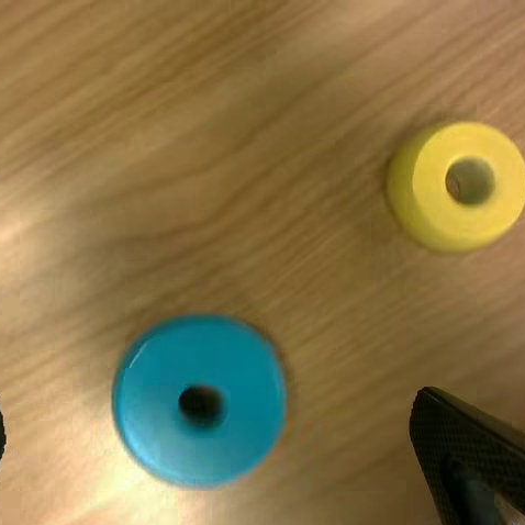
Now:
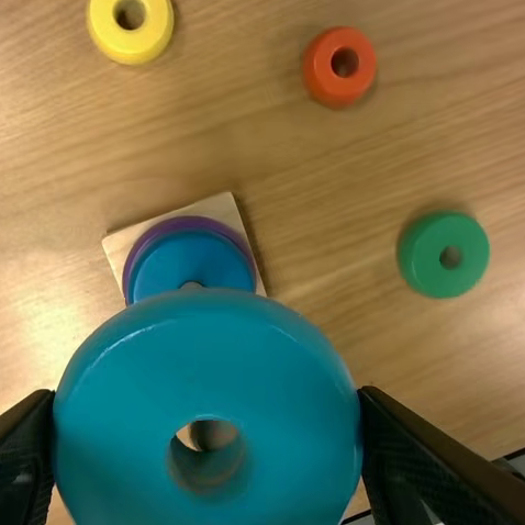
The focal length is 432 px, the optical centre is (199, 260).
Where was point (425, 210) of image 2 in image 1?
out of view
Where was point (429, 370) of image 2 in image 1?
out of view
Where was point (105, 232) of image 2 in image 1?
hidden
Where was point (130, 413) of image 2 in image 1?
moved
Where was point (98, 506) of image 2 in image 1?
moved
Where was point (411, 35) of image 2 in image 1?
out of view
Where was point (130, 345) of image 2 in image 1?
moved
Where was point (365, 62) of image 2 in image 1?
out of view
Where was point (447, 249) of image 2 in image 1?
out of view
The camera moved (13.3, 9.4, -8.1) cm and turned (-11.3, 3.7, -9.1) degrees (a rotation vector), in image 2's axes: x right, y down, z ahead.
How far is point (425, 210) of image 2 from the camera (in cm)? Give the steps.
Same point in image 1: out of view, so can't triangulate
Estimated depth ≈ 29.0 cm
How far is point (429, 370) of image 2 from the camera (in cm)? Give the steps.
Same point in image 1: out of view, so can't triangulate
Estimated depth ≈ 31.2 cm
